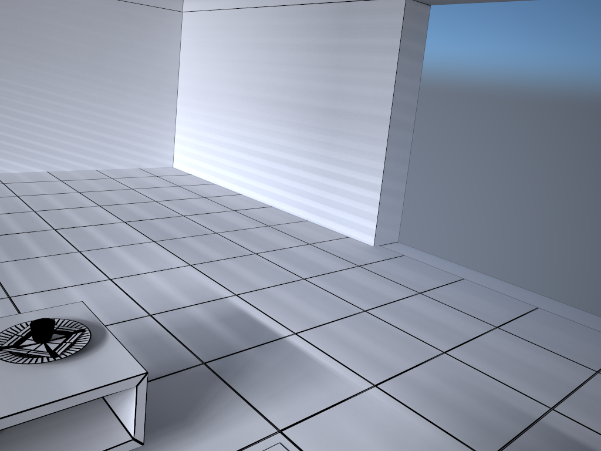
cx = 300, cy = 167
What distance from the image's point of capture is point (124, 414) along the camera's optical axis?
1.85 meters

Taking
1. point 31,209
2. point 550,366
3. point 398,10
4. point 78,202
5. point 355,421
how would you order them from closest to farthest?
point 355,421 → point 550,366 → point 398,10 → point 31,209 → point 78,202

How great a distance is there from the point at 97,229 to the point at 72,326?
262cm

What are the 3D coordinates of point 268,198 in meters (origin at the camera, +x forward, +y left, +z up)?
(5.94, 0.37, -0.35)

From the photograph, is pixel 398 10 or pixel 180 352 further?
pixel 398 10

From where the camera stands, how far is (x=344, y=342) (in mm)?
2939

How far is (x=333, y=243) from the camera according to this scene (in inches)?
187

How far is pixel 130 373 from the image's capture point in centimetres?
176

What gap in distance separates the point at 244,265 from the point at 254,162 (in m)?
2.31

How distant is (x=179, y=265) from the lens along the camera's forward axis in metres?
3.84

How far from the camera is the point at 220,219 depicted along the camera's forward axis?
5160 mm

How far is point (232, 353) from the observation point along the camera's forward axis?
269 centimetres

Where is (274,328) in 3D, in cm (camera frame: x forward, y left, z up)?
(301, 15, -93)

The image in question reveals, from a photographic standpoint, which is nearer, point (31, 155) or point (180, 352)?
point (180, 352)

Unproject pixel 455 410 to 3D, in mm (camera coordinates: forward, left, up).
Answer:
(2401, -718, -1127)

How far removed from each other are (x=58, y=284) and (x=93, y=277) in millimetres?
225

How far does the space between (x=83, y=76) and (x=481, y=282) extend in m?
5.27

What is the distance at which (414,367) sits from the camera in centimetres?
274

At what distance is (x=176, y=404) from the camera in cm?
224

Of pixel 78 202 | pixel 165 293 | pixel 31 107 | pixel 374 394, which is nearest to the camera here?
pixel 374 394

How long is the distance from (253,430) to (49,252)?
2.41m

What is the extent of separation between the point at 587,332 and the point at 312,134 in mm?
2988
